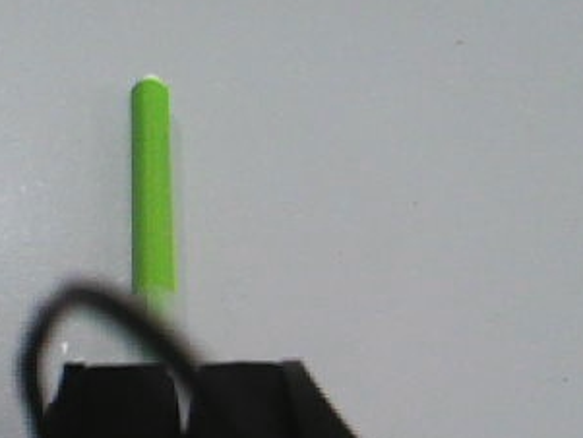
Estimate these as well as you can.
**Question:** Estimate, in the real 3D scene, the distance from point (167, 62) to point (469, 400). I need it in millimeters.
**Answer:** 182 mm

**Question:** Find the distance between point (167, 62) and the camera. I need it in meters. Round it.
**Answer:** 0.40 m

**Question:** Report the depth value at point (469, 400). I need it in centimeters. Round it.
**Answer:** 34 cm

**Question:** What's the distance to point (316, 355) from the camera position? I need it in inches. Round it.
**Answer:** 13 in

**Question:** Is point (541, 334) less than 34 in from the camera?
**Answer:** yes

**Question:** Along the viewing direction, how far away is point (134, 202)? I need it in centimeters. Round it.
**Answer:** 36 cm

